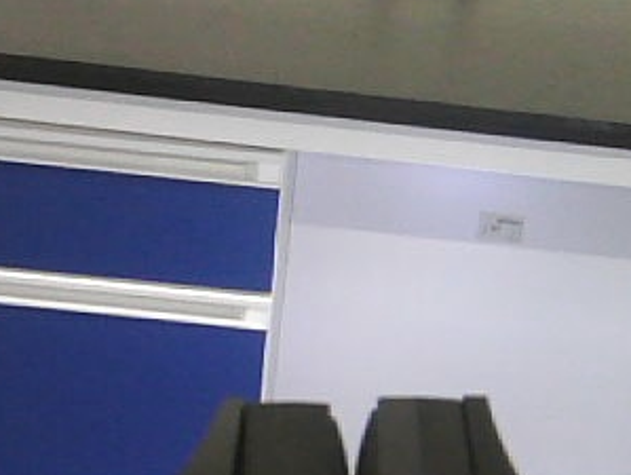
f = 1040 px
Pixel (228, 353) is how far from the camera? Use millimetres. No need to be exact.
1029
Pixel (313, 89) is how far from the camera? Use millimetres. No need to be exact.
892
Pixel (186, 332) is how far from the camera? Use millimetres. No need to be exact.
1021
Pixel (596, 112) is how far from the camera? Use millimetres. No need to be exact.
909
